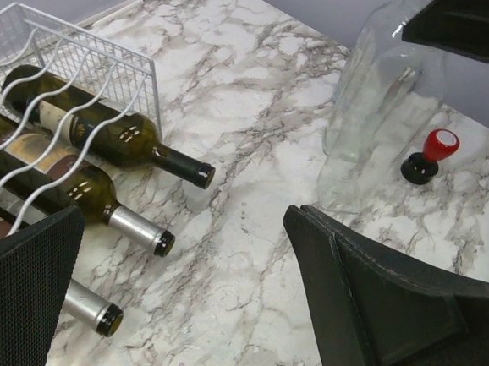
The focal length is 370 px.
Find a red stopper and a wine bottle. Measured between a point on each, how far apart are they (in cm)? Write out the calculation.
Red stopper: at (442, 145), depth ~ 43.7 cm
Wine bottle: at (125, 142), depth ~ 43.1 cm
Difference in the image plane ~ 37.9 cm
Depth difference = 43.7 - 43.1 = 0.6 cm
Distance = sqrt(difference in the image plane**2 + depth difference**2) = sqrt(37.9**2 + 0.6**2) = 37.9 cm
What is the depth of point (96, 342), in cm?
36.7
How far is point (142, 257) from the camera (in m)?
0.42
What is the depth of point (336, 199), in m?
0.47
